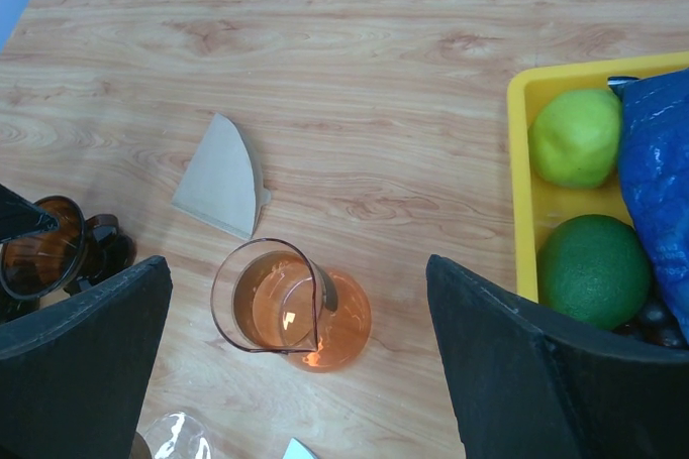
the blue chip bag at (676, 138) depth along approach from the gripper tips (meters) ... 0.112
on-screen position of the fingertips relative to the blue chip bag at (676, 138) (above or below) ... below
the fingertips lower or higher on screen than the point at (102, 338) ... higher
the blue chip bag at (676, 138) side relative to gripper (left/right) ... right
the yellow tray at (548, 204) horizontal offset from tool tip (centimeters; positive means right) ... +20.5
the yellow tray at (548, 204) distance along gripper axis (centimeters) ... 14.6
